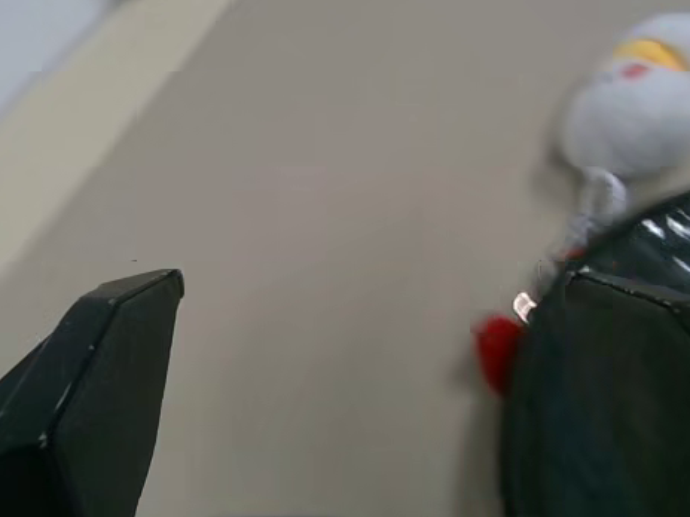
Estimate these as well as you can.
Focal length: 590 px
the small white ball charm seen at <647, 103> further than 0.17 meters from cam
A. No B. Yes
B.

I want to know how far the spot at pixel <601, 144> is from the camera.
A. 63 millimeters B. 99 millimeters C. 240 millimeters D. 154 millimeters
C.

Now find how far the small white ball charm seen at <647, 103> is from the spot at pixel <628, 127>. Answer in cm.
1.1 centimeters

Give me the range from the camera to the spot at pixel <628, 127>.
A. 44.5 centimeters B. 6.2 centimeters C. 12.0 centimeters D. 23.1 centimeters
D.

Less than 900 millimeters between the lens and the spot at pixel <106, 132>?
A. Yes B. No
A.

